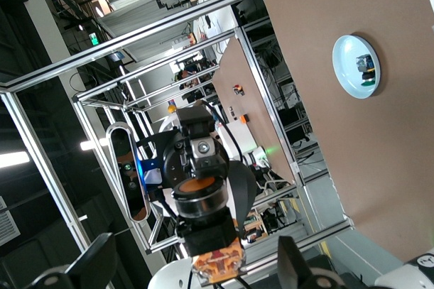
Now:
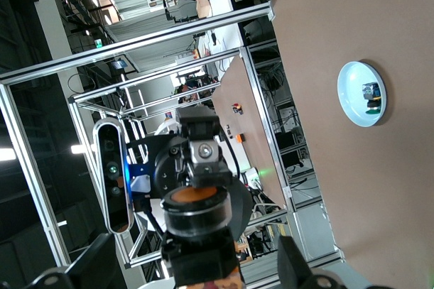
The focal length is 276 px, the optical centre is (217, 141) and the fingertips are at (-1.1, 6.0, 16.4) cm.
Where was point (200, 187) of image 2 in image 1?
[201, 178]
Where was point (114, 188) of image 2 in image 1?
[130, 183]
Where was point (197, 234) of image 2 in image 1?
[202, 215]
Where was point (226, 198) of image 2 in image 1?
[223, 185]
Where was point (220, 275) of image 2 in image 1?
[224, 245]
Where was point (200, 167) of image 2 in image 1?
[200, 161]
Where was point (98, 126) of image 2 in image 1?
[110, 130]
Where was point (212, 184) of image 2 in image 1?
[210, 175]
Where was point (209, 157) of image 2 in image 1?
[207, 152]
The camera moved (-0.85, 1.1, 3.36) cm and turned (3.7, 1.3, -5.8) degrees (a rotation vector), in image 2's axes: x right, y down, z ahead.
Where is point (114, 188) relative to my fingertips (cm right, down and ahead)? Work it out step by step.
Match in image 1: (130, 183)
Lens distortion: small
Corrected for the turn = (130, 183) rotated by (-3.7, -1.3, 5.8) degrees = (117, 192)
Shift in y = 192 - 188 = 4 px, too small to triangulate
Depth ≈ 28.1 cm
Right of the camera = (x - centre x) × depth / focal length = (114 - 217) × 28.1 / 276 = -10.5 cm
Down from the camera = (y - centre y) × depth / focal length = (188 - 141) × 28.1 / 276 = 4.8 cm
Offset = (right, down, depth) - fingertips = (-10.5, 4.8, 28.1) - (-1.1, 6.0, 16.4) = (-9.4, -1.2, 11.7) cm
Between the fingers? no
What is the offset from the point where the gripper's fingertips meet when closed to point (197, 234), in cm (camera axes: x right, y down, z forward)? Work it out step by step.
Match in image 1: (202, 215)
Lens distortion: small
Corrected for the turn = (202, 215) rotated by (-3.7, -1.3, 5.8) degrees = (187, 232)
Shift in x = 187 - 197 = -10 px
Pixels from centre = 187 - 217 = -30 px
Depth = (focal length × move right - pixels from centre × move ahead) / shift = (276 × (-0.85) - (-30) × 3.36) / (-10) = (-234.6 - (-100.8)) / (-10) = -133.8 / (-10) = 13.4 cm
Right of the camera = (x - centre x) × depth / focal length = (197 - 217) × 13.4 / 276 = -1.0 cm
Down from the camera = (y - centre y) × depth / focal length = (234 - 141) × 13.4 / 276 = 4.5 cm
Offset = (right, down, depth) - fingertips = (-1.0, 4.5, 13.4) - (-1.1, 6.0, 16.4) = (0.1, -1.5, -3.0) cm
Between the fingers? maybe
